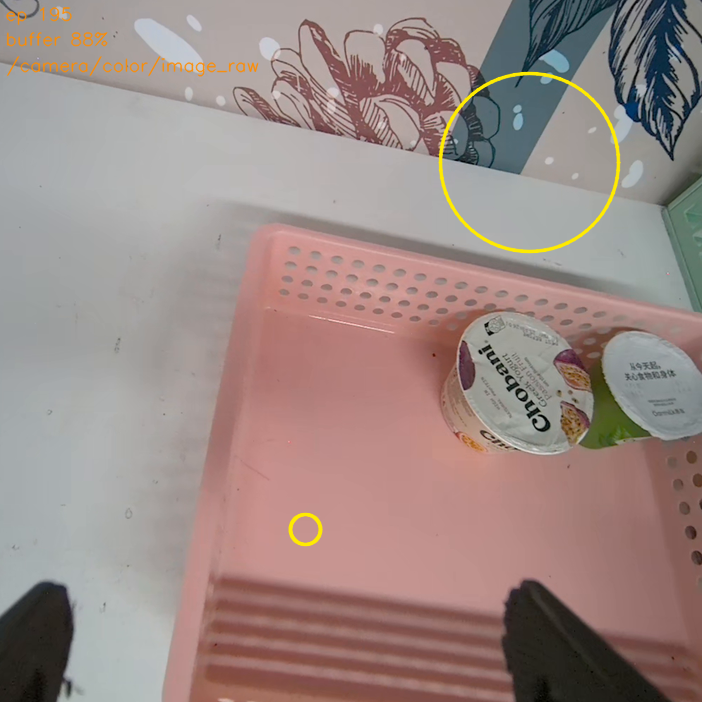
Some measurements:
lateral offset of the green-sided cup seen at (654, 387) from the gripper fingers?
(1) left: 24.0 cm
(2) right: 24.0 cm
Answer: (2)
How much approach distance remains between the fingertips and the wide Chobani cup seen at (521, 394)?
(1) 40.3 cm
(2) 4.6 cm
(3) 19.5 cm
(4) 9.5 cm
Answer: (3)
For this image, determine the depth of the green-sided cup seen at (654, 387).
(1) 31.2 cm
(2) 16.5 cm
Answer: (1)
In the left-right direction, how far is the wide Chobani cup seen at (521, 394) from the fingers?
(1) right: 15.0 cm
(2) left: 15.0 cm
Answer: (1)
